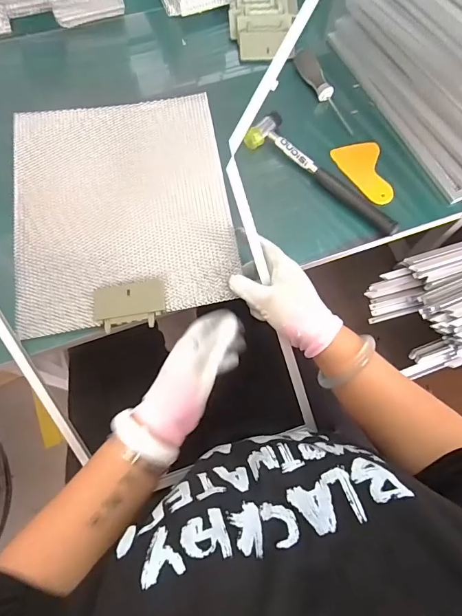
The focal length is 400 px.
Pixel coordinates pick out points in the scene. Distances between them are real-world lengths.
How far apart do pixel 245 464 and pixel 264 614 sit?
0.122 metres

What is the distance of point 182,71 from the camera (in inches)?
27.70

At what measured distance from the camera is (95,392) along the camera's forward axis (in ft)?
2.099

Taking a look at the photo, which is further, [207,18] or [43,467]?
[43,467]

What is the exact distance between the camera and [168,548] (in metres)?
0.264

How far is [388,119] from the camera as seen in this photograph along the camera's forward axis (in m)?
0.602

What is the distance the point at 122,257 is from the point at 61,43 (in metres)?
0.424

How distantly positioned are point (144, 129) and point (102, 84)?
25.9 cm

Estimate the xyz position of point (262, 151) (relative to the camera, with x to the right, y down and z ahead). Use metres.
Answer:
(0.046, -0.223, 0.573)

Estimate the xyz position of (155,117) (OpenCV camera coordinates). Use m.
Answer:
(-0.110, -0.276, 0.585)

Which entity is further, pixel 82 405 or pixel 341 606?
pixel 82 405

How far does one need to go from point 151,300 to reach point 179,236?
96 mm

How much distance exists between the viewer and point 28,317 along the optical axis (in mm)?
484

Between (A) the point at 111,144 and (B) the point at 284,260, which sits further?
(A) the point at 111,144

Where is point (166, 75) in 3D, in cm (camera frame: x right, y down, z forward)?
(-14.3, -51.0, 88.3)

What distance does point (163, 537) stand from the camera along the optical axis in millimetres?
274

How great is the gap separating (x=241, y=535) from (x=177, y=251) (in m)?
0.331

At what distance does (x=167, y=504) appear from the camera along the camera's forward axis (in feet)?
1.016

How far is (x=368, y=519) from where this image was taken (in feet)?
0.890

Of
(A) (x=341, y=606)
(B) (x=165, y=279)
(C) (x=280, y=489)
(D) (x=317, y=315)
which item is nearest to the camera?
(A) (x=341, y=606)

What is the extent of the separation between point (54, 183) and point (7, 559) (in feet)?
1.448

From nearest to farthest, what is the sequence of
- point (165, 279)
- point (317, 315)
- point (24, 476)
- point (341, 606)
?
point (341, 606), point (317, 315), point (165, 279), point (24, 476)

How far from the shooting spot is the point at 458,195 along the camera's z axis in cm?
55.6
